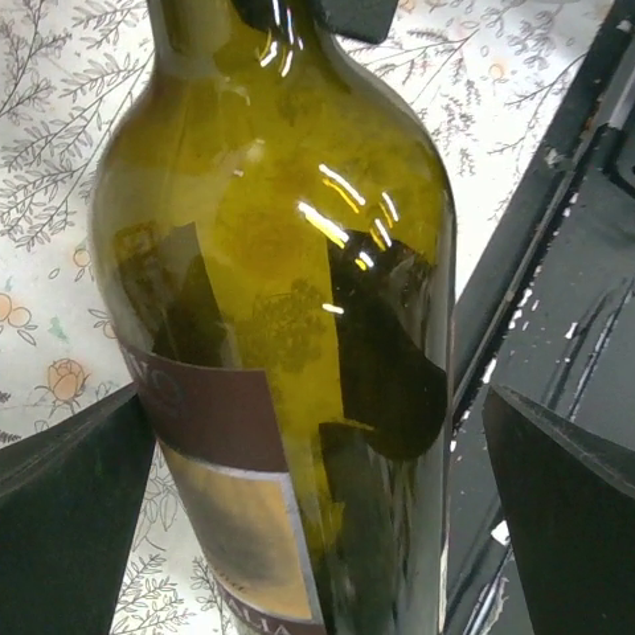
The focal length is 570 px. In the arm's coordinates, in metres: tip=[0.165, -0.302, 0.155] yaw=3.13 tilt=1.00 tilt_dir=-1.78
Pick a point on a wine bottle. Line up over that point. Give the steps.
Wine bottle: pixel (273, 234)
Spot straight below the gripper: (323, 395)
Gap right in the picture ~ -0.026 m
Gap up in the picture ~ 0.026 m
Picture right, in the arm's axes = (cos(yaw), sin(yaw)) = (cos(3.13), sin(3.13)) = (-1.000, 0.012)
Picture up, in the arm's axes = (-sin(yaw), cos(yaw)) = (-0.012, -1.000)
Move = gap right * picture right + gap up * picture up = -0.026 * (-1.000, 0.012) + 0.026 * (-0.012, -1.000) = (0.026, -0.026) m
Target = tip + move = (0.165, -0.302) + (0.026, -0.026) = (0.191, -0.328) m
Length of the move = sqrt(0.026**2 + (-0.026)**2) = 0.037 m
Lined up already (within 0.02 m)? 0.037 >= 0.02, so no
